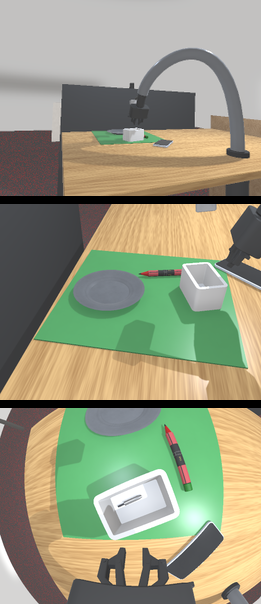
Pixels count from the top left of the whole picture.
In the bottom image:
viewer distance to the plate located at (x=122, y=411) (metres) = 0.18
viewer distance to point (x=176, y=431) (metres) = 0.17
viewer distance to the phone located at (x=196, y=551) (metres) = 0.19
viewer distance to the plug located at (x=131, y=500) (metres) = 0.20
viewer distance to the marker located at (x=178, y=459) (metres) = 0.17
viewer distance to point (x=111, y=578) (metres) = 0.24
